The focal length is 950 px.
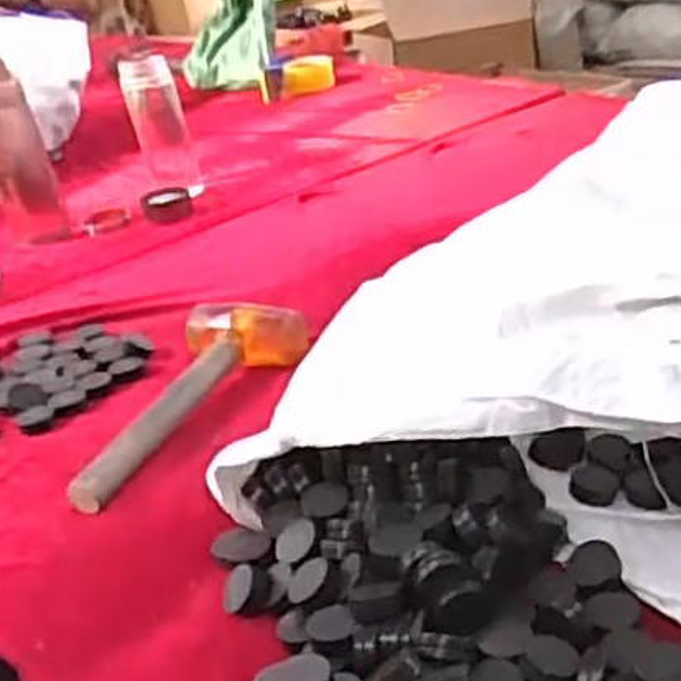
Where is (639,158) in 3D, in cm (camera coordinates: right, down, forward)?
(28.9, -17.3, 92.7)

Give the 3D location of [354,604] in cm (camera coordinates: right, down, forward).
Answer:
(0.8, 16.2, 57.2)

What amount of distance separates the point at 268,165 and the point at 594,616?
3.482ft

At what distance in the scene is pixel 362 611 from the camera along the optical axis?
1.863 ft

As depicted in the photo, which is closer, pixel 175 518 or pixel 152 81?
pixel 175 518

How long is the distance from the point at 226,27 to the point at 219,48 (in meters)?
0.048

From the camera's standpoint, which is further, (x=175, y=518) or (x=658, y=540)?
(x=175, y=518)

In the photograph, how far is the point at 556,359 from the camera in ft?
1.946

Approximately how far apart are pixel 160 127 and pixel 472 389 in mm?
933

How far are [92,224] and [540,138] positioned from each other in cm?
63.3

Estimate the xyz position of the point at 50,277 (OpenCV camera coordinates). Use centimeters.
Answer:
(-35.6, -7.0, 128.9)

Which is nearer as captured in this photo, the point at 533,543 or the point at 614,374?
the point at 614,374

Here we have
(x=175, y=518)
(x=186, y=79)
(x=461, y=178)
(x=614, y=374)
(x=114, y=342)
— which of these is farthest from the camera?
(x=186, y=79)

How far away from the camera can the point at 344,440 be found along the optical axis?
606mm

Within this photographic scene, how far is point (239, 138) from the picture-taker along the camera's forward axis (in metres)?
1.667

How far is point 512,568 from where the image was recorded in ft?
1.938

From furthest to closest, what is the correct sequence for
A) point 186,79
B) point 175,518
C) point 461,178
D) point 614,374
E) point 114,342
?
point 186,79 → point 461,178 → point 114,342 → point 175,518 → point 614,374

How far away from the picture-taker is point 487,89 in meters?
1.689

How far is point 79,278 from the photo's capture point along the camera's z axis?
125.5 cm

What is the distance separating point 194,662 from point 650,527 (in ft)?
1.002

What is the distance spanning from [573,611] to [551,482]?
0.135m

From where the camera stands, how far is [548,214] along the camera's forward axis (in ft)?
3.061

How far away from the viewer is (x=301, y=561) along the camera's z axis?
1.982ft
